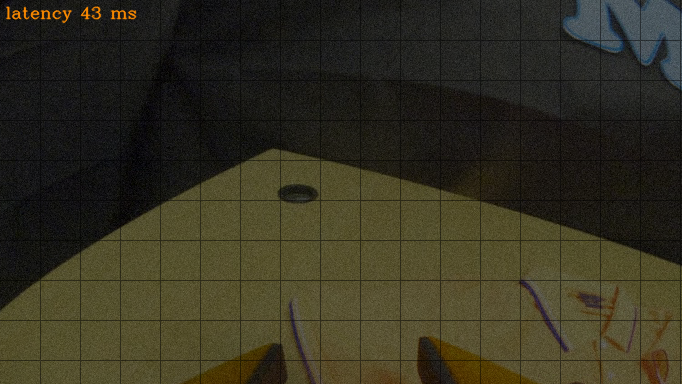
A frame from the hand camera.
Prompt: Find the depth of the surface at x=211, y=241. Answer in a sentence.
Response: The image puts the surface at x=211, y=241 at a depth of 11.9 inches.

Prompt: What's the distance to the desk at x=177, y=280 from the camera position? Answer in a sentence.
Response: The desk at x=177, y=280 sits 9.3 inches from the camera.

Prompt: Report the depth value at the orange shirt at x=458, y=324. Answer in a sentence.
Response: The orange shirt at x=458, y=324 appears at a camera distance of 8.4 inches.

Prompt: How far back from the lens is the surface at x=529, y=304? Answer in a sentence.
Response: Along the camera's viewing axis, the surface at x=529, y=304 is 9.1 inches out.

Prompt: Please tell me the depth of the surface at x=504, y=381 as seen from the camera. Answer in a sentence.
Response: The camera is separated from the surface at x=504, y=381 by 3.0 inches.

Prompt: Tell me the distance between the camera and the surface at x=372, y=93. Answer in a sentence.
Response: Seen from the camera, the surface at x=372, y=93 lies at a depth of 19.3 inches.

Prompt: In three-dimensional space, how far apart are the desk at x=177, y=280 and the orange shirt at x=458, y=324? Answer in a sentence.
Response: The direct distance between the desk at x=177, y=280 and the orange shirt at x=458, y=324 works out to 10.5 inches.

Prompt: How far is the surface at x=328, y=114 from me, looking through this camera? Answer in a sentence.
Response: The surface at x=328, y=114 sits 21.3 inches from the camera.

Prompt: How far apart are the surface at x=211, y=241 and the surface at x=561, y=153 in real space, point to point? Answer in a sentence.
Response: The surface at x=211, y=241 and the surface at x=561, y=153 sit about 21.7 inches from each other.

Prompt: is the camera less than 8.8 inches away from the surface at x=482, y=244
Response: no

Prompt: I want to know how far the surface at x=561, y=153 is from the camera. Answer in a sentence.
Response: The depth of the surface at x=561, y=153 is 15.4 inches.

